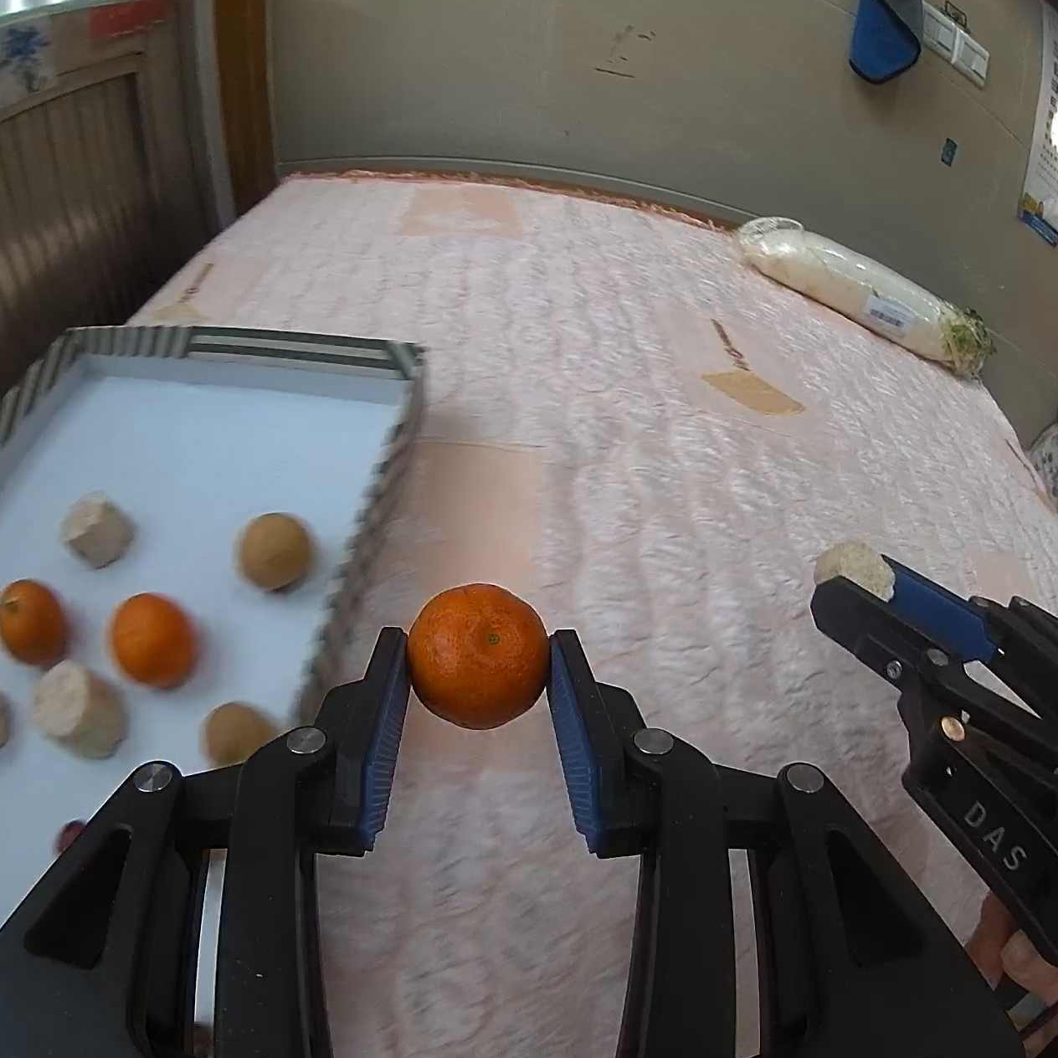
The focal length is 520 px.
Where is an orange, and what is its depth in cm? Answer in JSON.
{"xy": [475, 643], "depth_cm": 10.6}
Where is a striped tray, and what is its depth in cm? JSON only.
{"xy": [214, 356], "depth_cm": 22.6}
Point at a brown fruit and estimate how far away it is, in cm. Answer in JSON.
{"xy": [274, 552], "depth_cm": 16.1}
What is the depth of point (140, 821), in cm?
5.4
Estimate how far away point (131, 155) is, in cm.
34.8
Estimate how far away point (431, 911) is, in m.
0.12
